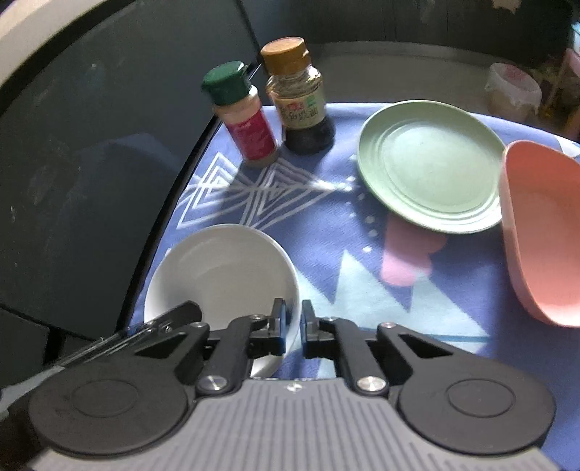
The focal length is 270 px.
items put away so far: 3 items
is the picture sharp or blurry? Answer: fairly sharp, a bit soft in places
I'd like the distance from the camera to pixel (359,322). In inches, please. Answer: 6.0
Work out how far pixel (518,177) is from the camera's viewpoint. In inches, please. Answer: 5.3
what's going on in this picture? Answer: a black robot gripper is reaching down by a white bowl or cup on a blue patterned surface, with two small bottles, a pale green plate and a pinkish-orange container nearby.
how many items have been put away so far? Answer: 3 items have been put away so far.
What's the distance to the green plate @ (431,167) from the camera position? In inches, please. Answer: 7.3
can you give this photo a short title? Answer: gripper over a tabletop of dishes
Please tell me the depth of pixel (316,294) as seen from the camera. In inches, please. Answer: 6.6
